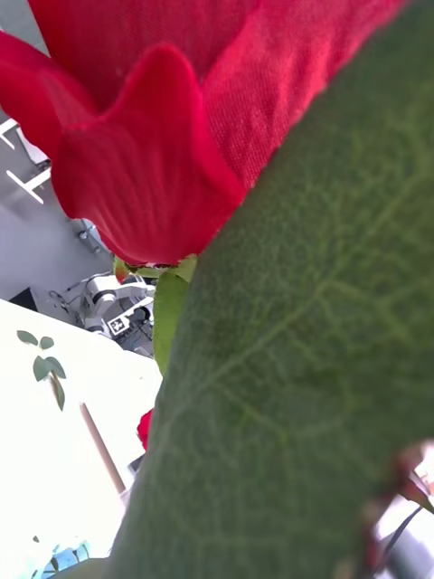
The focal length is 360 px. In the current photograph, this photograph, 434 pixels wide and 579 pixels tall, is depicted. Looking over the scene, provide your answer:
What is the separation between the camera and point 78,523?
17.91 inches

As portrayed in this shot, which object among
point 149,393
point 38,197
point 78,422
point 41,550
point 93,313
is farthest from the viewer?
point 38,197

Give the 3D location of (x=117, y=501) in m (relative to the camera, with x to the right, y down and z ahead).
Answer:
(-0.157, 0.341, 0.564)

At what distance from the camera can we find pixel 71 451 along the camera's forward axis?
540 millimetres

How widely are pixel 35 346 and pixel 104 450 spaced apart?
0.22 m

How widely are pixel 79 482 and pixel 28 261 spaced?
274.8cm

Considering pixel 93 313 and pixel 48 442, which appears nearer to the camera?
pixel 48 442

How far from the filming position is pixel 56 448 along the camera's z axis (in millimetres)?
511

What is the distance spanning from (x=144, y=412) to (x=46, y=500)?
43.3 centimetres

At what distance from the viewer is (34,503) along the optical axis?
0.41m

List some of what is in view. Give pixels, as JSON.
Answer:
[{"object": "green leaf", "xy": [307, 380]}]

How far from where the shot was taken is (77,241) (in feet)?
15.39

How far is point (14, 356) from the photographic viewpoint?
556mm

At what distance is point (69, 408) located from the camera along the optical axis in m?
0.61

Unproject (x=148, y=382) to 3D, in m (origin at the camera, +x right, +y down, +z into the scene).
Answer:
(-0.159, 0.222, 0.850)

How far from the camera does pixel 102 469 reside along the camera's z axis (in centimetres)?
58.5

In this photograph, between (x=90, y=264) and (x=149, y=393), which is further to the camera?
(x=90, y=264)

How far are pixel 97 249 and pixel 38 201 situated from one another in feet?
4.22
